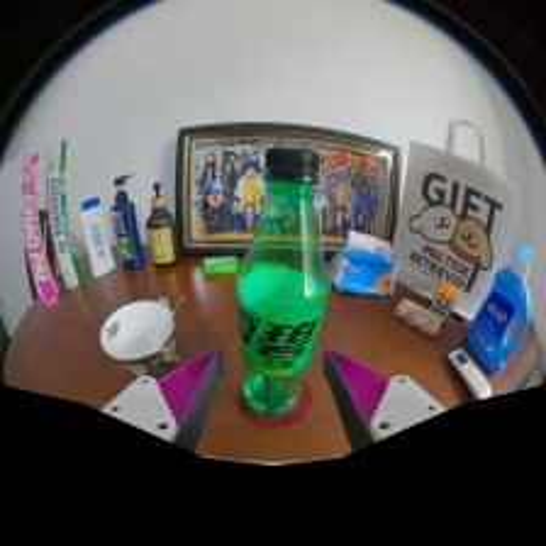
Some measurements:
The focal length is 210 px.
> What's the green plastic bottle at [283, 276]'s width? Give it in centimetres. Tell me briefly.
About 5.8 cm across.
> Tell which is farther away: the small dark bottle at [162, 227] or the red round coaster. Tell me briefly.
That would be the small dark bottle.
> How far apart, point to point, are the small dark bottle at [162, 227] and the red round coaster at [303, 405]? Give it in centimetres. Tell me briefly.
Approximately 45.7 cm.
